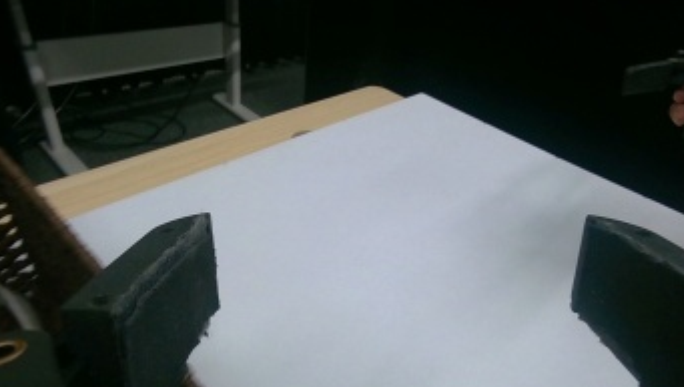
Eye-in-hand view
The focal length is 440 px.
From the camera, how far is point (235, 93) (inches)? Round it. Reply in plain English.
Point (235, 93) is at a depth of 81in.

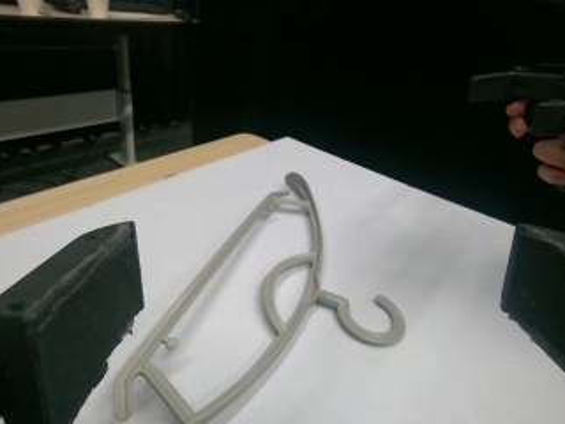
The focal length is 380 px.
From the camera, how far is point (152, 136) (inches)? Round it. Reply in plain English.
Point (152, 136) is at a depth of 96in.

